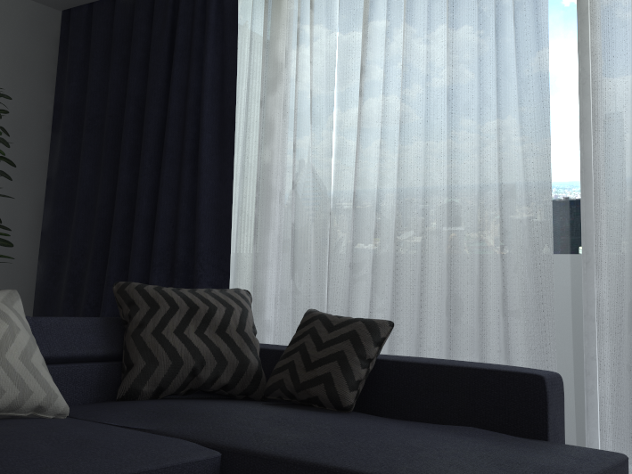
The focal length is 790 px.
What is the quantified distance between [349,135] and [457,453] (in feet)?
6.69

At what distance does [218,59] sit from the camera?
14.4 ft

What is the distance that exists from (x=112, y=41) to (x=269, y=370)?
2627 mm

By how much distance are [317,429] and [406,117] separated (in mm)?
1753

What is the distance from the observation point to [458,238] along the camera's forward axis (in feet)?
11.4

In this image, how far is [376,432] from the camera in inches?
93.4

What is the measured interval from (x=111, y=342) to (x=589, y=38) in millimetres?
2325

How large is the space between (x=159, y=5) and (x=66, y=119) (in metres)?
1.00

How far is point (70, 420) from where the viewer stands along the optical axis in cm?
243

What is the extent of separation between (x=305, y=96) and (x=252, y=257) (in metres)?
0.90

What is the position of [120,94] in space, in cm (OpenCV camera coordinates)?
(-121, -88, 482)

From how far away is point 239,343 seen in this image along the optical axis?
10.2 ft

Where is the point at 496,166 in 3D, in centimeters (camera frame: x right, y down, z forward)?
(80, -31, 345)

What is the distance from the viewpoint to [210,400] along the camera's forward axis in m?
2.98

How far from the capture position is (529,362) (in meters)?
3.30

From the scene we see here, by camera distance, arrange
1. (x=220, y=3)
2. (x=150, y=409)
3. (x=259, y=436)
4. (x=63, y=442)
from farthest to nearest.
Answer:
(x=220, y=3)
(x=150, y=409)
(x=259, y=436)
(x=63, y=442)

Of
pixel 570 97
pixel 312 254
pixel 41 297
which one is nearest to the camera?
pixel 570 97

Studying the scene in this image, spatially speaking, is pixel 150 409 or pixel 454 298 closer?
pixel 150 409

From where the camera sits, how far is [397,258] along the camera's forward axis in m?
3.64

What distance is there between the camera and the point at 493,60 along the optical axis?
11.5ft

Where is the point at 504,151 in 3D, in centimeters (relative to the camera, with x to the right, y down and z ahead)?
(81, -37, 338)

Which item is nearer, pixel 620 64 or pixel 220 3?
pixel 620 64

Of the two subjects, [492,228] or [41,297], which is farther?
[41,297]
